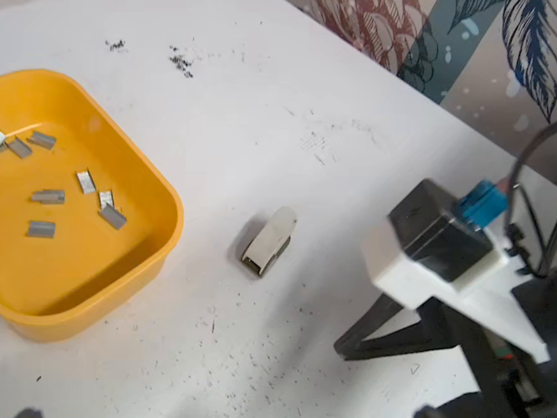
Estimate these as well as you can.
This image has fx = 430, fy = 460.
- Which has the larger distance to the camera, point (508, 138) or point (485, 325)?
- Point (508, 138).
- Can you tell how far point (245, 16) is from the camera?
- About 69.1 centimeters.
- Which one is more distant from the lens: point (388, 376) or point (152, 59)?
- Point (152, 59).
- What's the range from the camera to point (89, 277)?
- About 36.6 centimeters.
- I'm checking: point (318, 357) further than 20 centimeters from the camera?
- Yes.
